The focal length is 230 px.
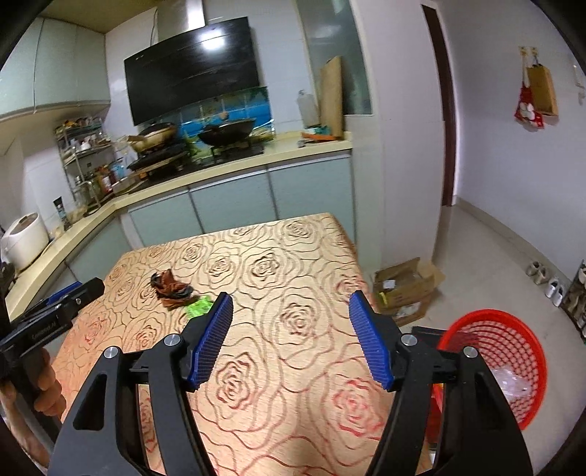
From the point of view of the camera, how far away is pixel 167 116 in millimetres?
1147

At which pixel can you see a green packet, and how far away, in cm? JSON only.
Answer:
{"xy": [199, 306], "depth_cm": 32.5}

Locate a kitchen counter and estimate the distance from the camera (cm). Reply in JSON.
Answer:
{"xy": [235, 168], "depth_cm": 90.5}

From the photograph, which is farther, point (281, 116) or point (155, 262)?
point (281, 116)

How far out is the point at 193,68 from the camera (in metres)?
0.948

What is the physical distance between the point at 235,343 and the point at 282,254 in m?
0.207

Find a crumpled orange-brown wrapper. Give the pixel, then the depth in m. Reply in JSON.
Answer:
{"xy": [171, 287], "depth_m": 0.353}

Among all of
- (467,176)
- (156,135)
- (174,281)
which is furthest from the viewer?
(467,176)

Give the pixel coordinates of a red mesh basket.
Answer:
[502, 362]

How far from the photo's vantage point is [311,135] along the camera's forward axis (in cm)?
96.1

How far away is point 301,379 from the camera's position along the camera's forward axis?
221mm

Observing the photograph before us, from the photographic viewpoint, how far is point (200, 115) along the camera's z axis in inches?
47.36

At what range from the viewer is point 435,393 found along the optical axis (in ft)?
0.551

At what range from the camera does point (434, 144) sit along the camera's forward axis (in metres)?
0.678

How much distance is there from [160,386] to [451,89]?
2.346 meters

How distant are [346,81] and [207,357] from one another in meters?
1.028

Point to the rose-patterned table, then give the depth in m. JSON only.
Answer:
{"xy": [293, 348], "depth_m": 0.259}

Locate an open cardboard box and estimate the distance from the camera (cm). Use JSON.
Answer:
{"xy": [407, 289], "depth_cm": 84.5}

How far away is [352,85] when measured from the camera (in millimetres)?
729

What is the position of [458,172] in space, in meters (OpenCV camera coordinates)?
(1.624, -0.659, 1.673)

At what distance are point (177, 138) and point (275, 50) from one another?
0.834 meters

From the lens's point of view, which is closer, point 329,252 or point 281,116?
point 329,252

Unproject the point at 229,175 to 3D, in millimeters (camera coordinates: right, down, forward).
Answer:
(-265, -279, 917)
